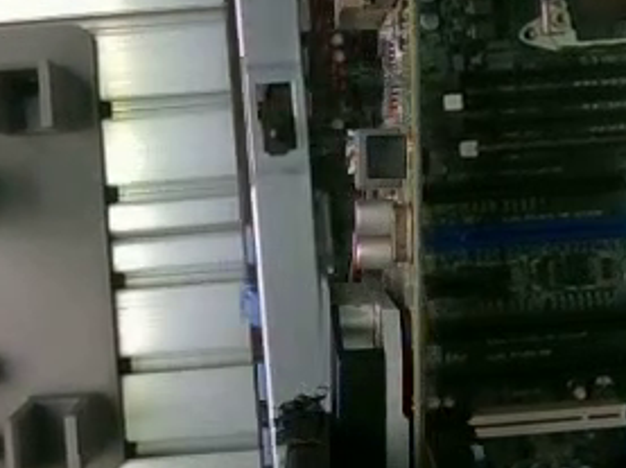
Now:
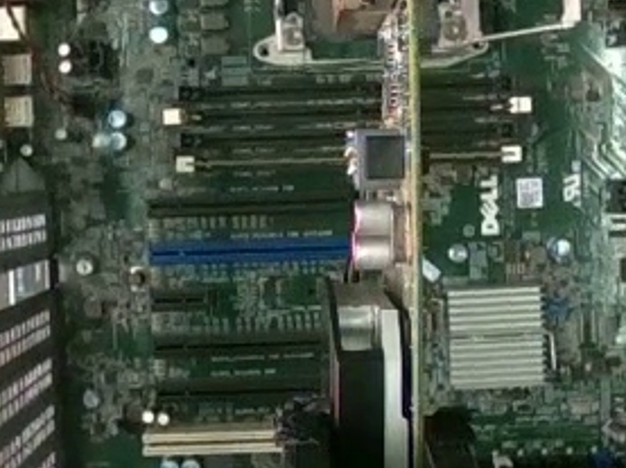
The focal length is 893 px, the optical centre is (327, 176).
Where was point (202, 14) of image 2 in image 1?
[468, 0]
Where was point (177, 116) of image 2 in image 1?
[459, 101]
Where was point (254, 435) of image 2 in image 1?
[532, 416]
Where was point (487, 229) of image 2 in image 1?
out of view
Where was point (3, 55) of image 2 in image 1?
hidden
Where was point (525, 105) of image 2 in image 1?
out of view
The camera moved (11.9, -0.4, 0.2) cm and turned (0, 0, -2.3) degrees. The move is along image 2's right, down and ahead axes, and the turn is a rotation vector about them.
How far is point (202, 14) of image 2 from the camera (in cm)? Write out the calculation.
In image 1: (468, 0)
Lens distortion: small
Without the rotation = (468, 0) rotated by (0, 0, 2.3) degrees = (475, 6)
Parallax in x = 475 - 202 = 273 px
Pixels from centre = 475 - 327 = 148 px
Depth = (focal length * move right - pixels from centre * move ahead) / parallax = (893 * 11.9 - 148 * 0.2) / 273 = (10626.7 - 29.6) / 273 = 10597.1 / 273 = 38.8 cm
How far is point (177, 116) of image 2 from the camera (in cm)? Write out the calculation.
In image 1: (459, 101)
Lens distortion: small
Without the rotation = (459, 101) rotated by (0, 0, 2.3) degrees = (462, 106)
Parallax in x = 462 - 177 = 285 px
Pixels from centre = 462 - 327 = 135 px
Depth = (focal length * move right - pixels from centre * move ahead) / parallax = (893 * 11.9 - 135 * 0.2) / 285 = (10626.7 - 27) / 285 = 10599.7 / 285 = 37.2 cm
